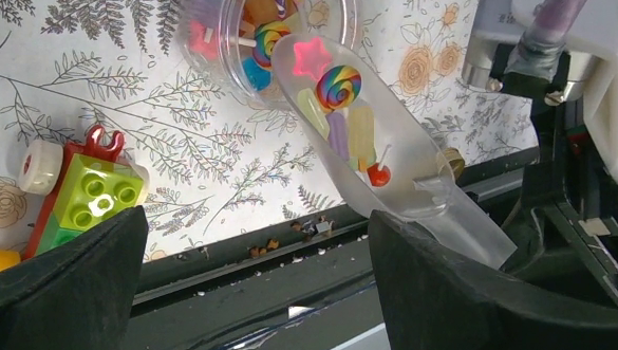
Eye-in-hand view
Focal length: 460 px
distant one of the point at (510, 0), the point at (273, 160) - the point at (273, 160)
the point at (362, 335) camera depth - 48.4 cm
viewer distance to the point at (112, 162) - 21.9 cm
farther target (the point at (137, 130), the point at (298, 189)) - the point at (298, 189)
